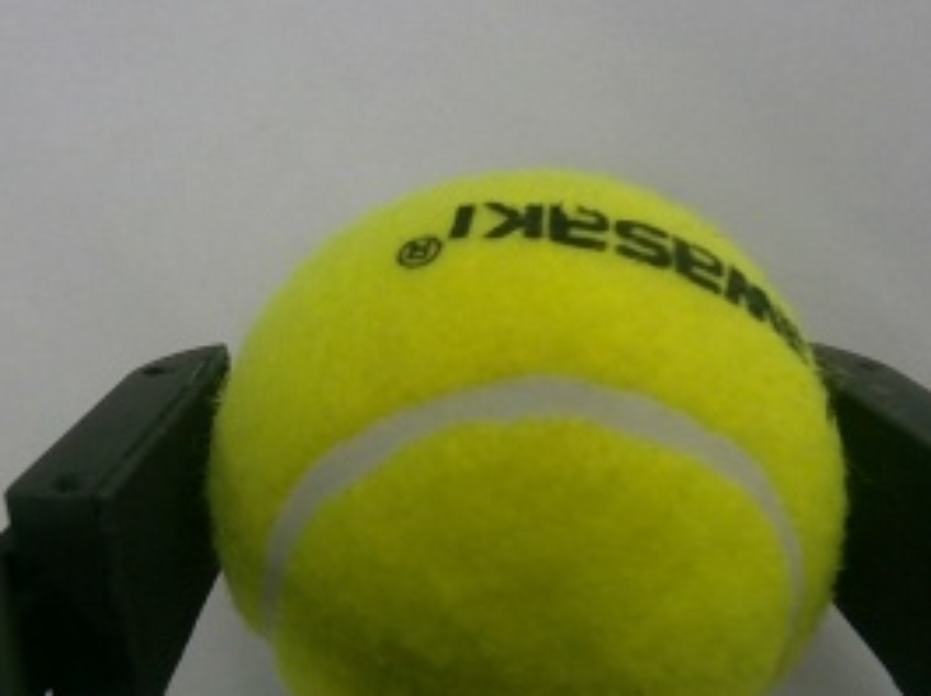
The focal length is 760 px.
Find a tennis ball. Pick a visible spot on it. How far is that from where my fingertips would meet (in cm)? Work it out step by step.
Where the fingertips would meet: at (506, 452), depth ≈ 11.2 cm
Tennis ball: at (526, 480), depth ≈ 6.1 cm
Ahead = object depth - fingertip depth = 6.1 - 11.2 = -5.1 cm
Right of the fingertips ≈ -0.2 cm
Down from the fingertips ≈ -0.1 cm
Total distance = sqrt(ahead^2 + right^2 + down^2) = sqrt((-5.1)^2 + (-0.2)^2 + (-0.1)^2) = 5.1 cm
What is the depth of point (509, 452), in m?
0.060
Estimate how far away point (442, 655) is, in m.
0.065
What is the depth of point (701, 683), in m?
0.065
